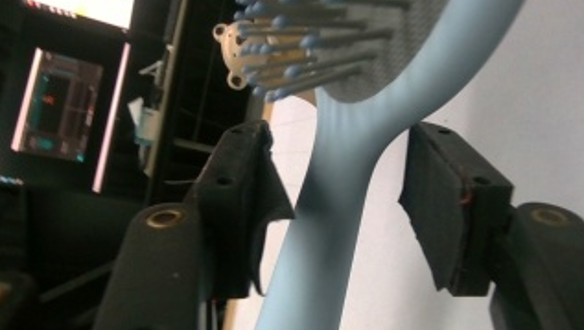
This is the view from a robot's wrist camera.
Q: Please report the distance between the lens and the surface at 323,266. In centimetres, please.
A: 10.9 centimeters
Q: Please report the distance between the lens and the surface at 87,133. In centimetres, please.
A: 152.0 centimeters
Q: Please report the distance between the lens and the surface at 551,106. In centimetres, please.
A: 14.3 centimeters
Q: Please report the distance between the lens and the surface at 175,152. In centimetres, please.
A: 167.2 centimeters
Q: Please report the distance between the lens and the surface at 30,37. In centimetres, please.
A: 149.3 centimeters
